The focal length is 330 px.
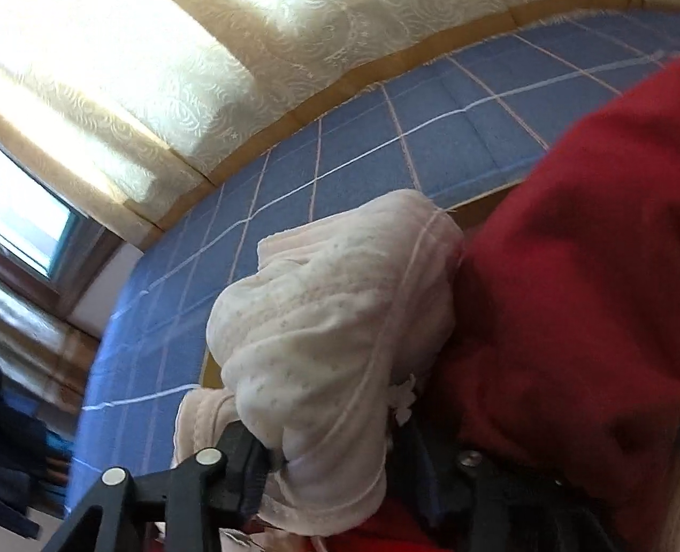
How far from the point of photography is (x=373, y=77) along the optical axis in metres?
0.355

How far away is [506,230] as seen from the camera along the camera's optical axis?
7.8 cm

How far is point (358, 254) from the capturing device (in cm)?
8.6

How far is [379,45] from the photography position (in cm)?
31.8

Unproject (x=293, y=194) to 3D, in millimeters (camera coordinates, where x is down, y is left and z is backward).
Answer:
(-79, 45, -311)

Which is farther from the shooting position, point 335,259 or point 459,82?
point 459,82

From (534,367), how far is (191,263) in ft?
1.284

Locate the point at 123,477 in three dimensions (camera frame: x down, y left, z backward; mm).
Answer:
(48, 54, -56)

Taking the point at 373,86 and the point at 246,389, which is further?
the point at 373,86

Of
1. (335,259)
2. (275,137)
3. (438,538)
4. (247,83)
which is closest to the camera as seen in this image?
(438,538)

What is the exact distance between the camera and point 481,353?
0.272 ft

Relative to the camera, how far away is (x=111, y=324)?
510 millimetres

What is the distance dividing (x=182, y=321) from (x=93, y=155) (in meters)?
0.357

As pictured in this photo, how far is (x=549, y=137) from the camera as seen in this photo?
0.168 m

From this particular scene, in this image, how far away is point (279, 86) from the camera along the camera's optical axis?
0.362 metres

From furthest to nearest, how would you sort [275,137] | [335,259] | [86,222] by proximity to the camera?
[86,222], [275,137], [335,259]

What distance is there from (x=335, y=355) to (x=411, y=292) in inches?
1.17

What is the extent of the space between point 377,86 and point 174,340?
373 millimetres

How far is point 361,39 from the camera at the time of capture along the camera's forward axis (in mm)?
311

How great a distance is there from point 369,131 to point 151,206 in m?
0.430

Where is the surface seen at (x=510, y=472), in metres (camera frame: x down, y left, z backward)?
(0.046, -0.042, -0.061)

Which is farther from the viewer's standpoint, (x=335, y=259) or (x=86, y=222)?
(x=86, y=222)

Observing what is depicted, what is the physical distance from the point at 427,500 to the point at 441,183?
0.186 metres
